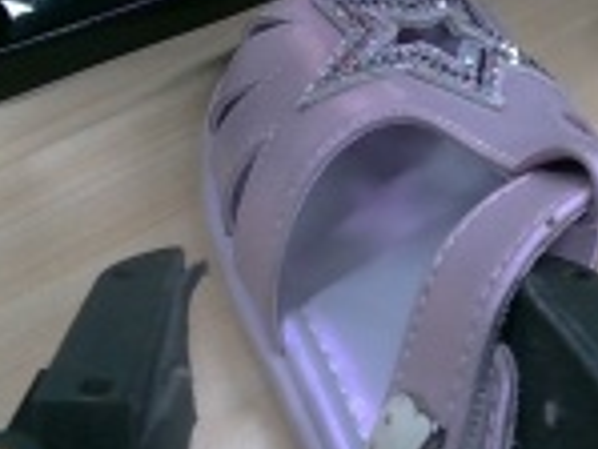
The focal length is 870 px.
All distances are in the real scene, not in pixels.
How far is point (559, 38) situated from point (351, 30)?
0.11 metres

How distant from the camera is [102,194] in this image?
18.4 centimetres

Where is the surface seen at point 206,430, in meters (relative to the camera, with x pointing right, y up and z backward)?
(-0.017, -0.037, -0.154)

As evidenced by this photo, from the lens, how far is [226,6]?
22.3cm

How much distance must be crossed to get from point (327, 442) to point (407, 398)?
0.05m

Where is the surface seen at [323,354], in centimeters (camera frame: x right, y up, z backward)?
(0.4, -2.3, -15.2)

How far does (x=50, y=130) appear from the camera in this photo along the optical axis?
0.633 ft

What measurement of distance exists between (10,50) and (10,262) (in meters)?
0.05

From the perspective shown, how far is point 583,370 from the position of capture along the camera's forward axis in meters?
0.08

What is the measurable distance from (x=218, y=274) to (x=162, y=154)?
3.4 centimetres

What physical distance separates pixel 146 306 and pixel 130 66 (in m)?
0.13

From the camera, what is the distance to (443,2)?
0.16 meters

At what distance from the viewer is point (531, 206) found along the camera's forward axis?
9.8 centimetres

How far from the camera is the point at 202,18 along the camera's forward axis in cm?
22.0

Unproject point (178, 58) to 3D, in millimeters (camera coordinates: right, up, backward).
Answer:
(-30, 41, -215)

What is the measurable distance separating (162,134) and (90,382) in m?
0.13

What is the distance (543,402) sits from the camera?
86 mm

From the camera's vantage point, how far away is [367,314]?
6.33 inches
